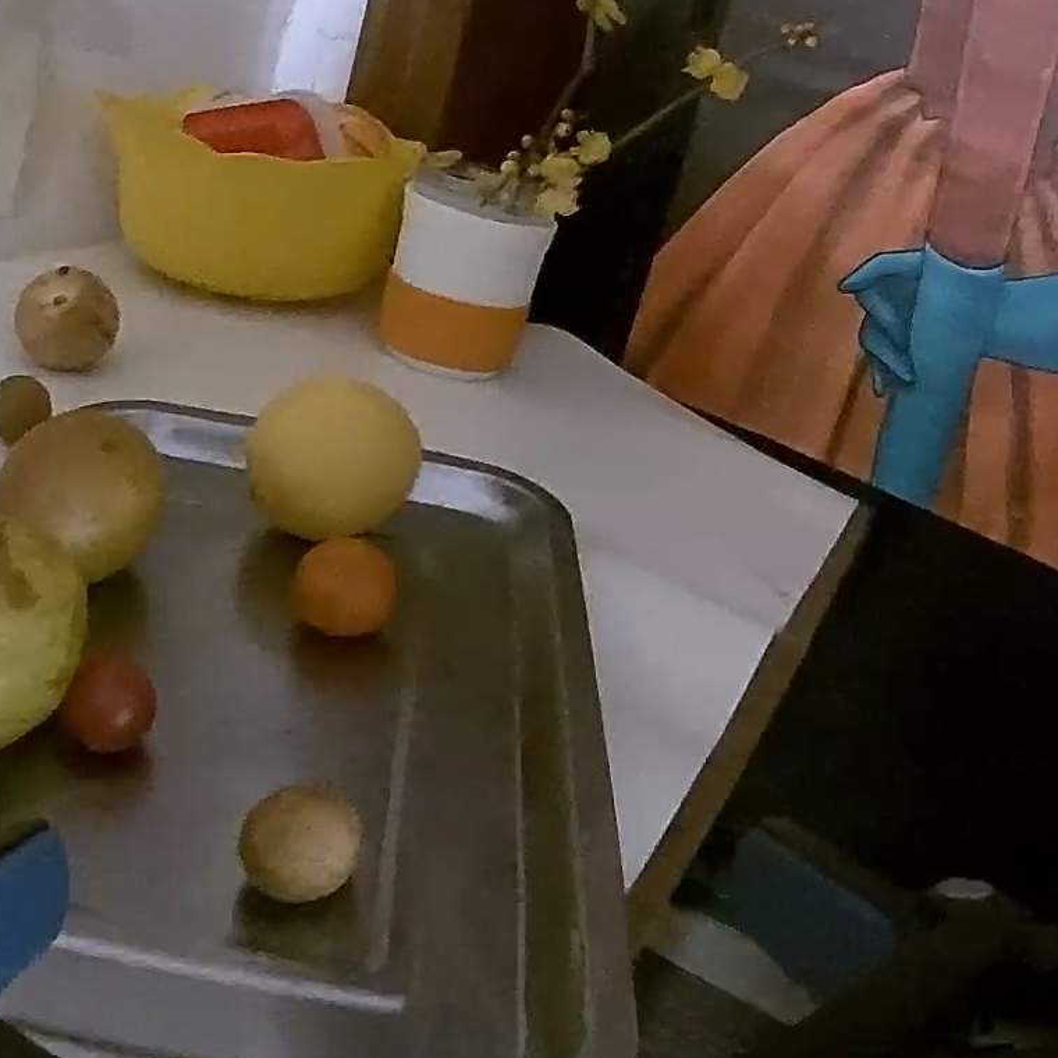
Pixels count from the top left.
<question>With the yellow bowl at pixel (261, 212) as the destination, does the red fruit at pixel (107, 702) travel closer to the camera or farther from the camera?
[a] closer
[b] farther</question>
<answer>[b]</answer>
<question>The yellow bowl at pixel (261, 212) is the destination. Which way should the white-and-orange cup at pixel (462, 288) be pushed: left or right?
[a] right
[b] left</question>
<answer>[b]</answer>
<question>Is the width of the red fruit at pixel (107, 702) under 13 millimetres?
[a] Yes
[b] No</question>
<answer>[b]</answer>
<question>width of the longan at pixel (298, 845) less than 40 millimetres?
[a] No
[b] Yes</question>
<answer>[b]</answer>
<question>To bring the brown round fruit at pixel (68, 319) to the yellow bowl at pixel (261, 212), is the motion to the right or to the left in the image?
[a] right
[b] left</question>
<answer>[a]</answer>
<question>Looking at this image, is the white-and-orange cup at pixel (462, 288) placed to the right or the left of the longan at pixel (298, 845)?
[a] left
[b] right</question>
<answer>[b]</answer>
